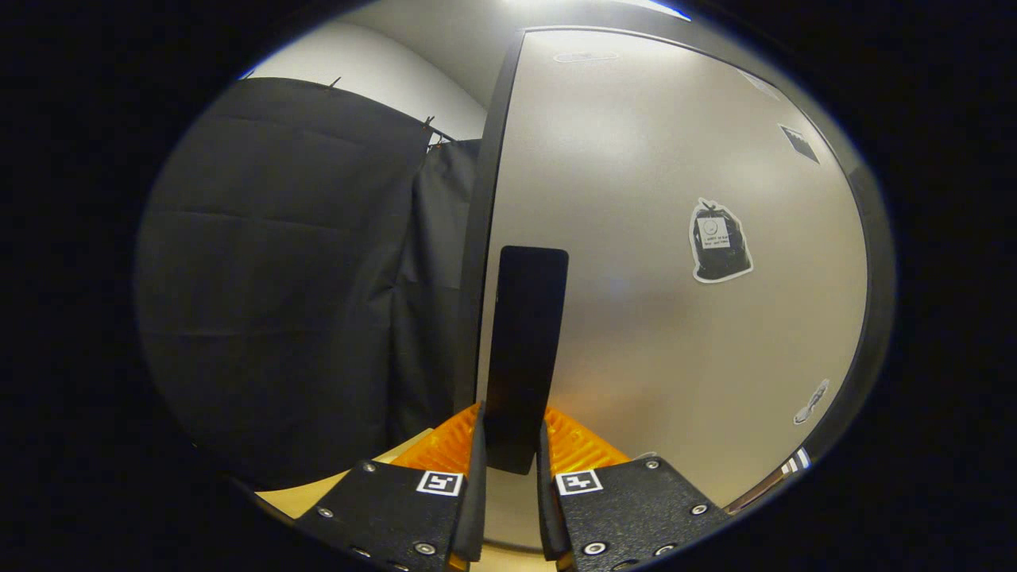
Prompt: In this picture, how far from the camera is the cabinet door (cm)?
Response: 13.7

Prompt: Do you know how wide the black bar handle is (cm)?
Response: 3.2

